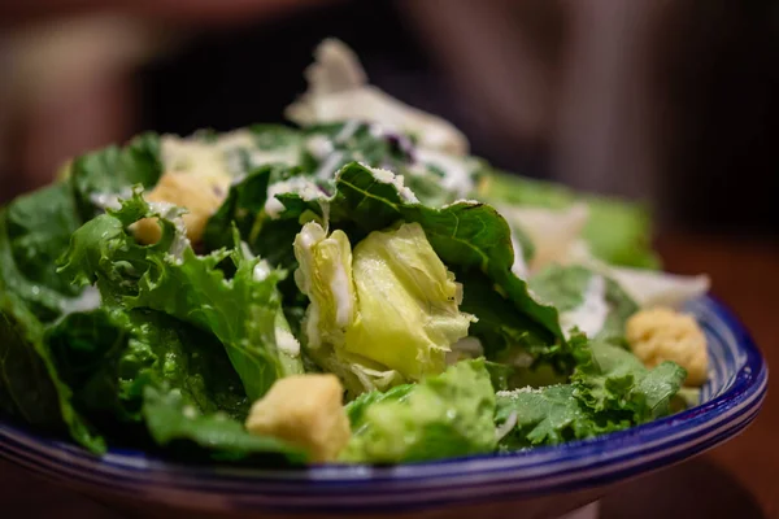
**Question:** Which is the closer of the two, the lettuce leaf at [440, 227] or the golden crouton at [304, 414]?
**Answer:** The golden crouton, I think.

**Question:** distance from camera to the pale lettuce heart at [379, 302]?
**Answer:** Roughly 26.2 centimetres.

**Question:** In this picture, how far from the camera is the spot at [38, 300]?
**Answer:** Roughly 31.0 centimetres.

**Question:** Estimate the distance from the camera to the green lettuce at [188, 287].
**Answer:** It's about 26.1 centimetres away.

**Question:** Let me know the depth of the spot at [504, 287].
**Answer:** The camera is 28.3 centimetres from the spot at [504, 287].

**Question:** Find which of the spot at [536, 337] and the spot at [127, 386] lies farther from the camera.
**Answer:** The spot at [536, 337] is further.

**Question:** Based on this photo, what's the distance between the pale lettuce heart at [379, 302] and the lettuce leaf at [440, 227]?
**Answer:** That's roughly 2.3 centimetres.

